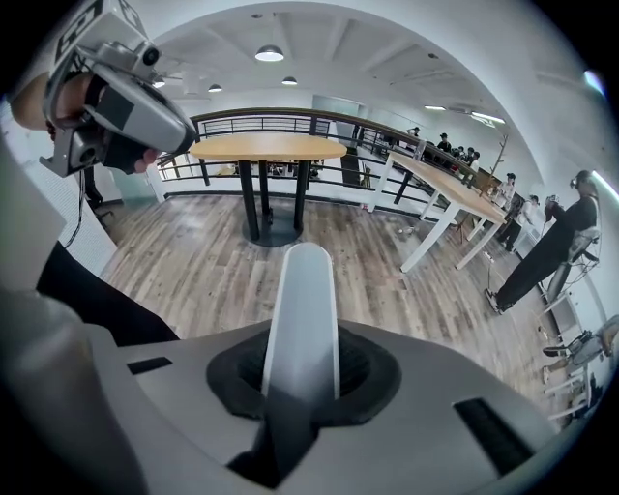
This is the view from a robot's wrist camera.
### Range to the spot at (254, 319)?
0.78 meters from the camera.

### Figure out the depth difference between the spot at (341, 186) and the closer spot at (225, 261)
by 0.88 meters

### How far off is the spot at (376, 221) from whoever took this picture?
1.63 meters, roughly.

